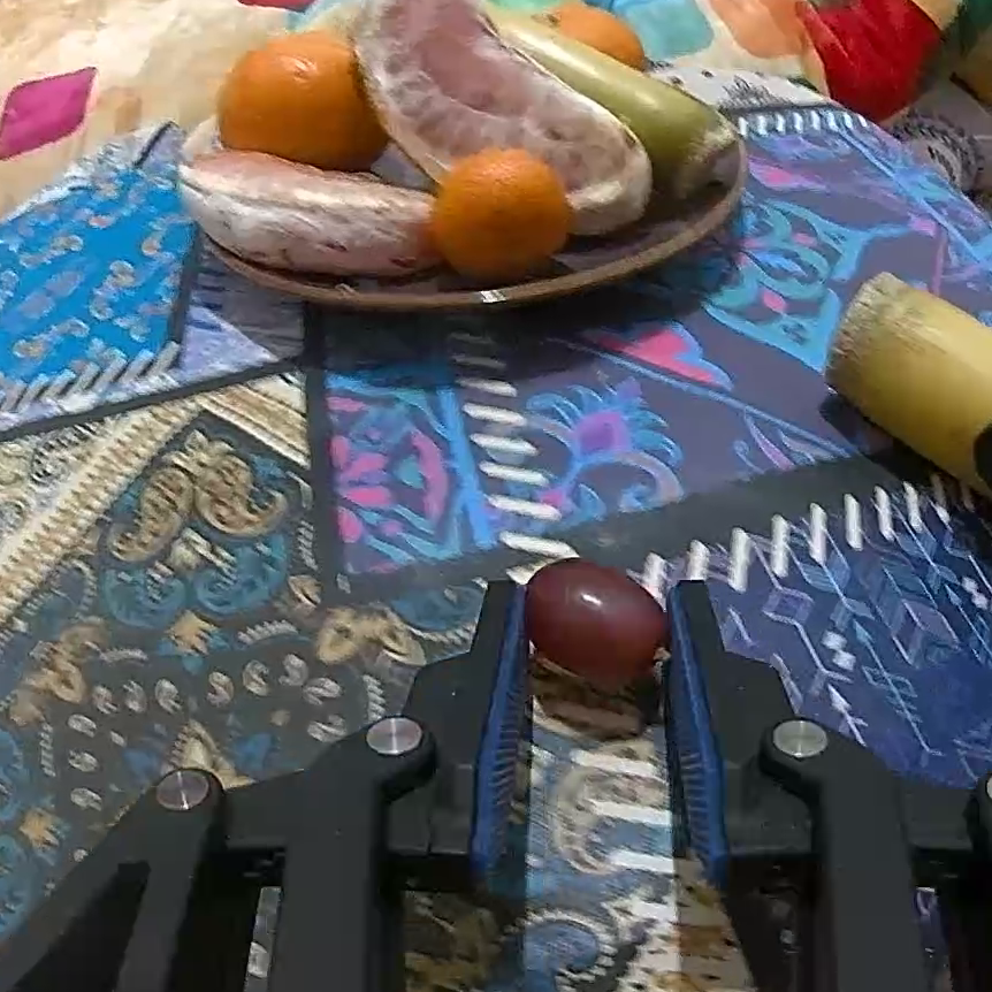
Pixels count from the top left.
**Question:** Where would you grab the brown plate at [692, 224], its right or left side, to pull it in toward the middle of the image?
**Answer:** left

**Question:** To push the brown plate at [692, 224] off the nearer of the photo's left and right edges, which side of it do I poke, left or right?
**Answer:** left

